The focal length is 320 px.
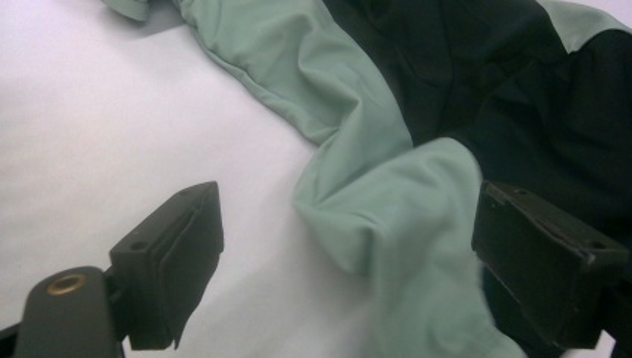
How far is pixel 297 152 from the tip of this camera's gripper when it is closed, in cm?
6.9

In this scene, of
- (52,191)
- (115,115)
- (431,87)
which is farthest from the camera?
(431,87)

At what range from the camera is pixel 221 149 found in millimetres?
170

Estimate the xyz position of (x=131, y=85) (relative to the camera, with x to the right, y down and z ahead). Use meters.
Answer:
(-0.106, -0.054, 0.185)

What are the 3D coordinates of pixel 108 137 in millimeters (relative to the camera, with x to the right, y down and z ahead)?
(-107, -21, 165)

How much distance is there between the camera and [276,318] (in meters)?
0.131

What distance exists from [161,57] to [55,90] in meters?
0.059

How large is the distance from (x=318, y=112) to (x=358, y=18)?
0.282ft

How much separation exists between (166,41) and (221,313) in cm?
17.4

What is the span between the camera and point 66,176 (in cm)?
15.1

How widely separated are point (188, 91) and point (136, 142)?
1.70 inches

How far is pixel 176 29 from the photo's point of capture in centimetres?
21.6

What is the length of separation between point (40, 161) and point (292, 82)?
0.437 ft

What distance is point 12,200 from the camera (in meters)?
0.142

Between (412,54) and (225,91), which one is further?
(412,54)

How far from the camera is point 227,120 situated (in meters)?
0.181

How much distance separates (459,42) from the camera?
0.724 feet

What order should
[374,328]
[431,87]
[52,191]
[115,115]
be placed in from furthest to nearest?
[431,87]
[115,115]
[52,191]
[374,328]

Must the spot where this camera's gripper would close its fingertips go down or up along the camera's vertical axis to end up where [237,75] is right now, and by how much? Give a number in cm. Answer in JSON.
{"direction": "up", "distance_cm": 7.1}

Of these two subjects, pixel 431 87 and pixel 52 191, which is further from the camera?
pixel 431 87

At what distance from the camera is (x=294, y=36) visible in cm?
19.3

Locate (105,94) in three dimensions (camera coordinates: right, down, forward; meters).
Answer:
(-0.118, -0.047, 0.180)

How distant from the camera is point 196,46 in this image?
209 millimetres

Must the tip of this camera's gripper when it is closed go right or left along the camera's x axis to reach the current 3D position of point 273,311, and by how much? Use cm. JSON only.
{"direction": "left", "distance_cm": 2.7}

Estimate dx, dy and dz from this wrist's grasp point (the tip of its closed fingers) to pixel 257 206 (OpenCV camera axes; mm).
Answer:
(-38, 6, 42)
